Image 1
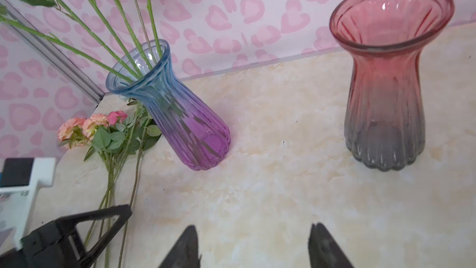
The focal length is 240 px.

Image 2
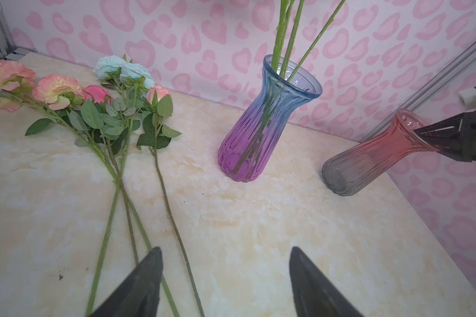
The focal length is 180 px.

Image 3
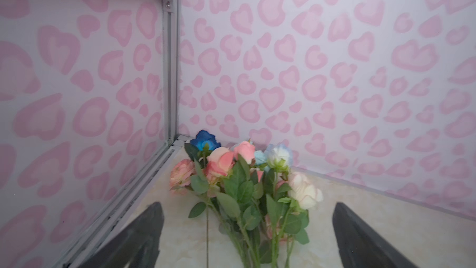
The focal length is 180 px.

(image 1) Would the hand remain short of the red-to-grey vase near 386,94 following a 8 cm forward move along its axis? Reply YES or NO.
YES
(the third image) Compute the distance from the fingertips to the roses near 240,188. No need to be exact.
31 cm
